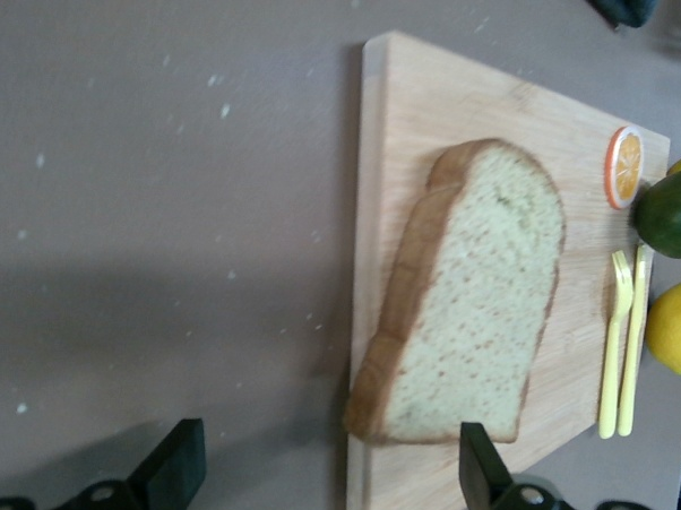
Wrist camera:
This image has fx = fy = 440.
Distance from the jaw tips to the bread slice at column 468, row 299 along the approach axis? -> 39 millimeters.
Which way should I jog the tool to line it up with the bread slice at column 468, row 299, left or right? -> Right.
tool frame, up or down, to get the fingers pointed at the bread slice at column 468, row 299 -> Up.
